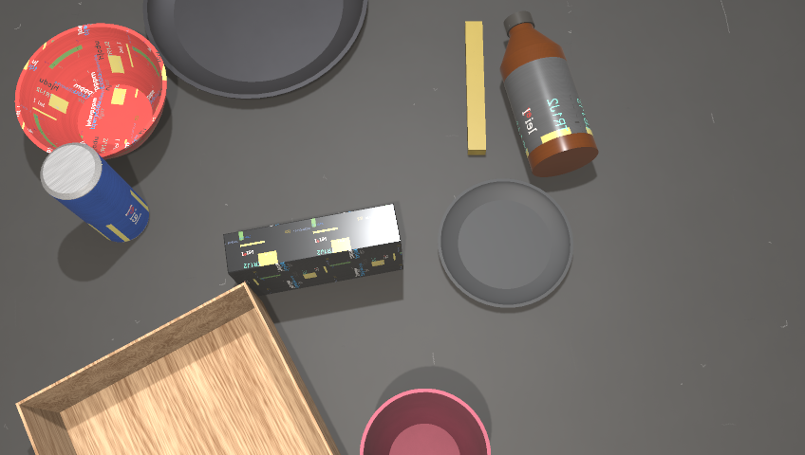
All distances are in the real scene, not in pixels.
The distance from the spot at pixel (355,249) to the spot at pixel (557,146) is 8.6 inches.
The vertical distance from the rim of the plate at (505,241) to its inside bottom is 0.3 inches.
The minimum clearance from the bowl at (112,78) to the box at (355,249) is 5.6 inches.
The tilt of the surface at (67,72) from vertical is 27 degrees.
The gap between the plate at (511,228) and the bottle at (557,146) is 0.4 inches.
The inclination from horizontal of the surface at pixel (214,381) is 0 degrees.
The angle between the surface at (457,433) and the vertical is 11 degrees.
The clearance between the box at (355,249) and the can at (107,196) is 4.3 inches.
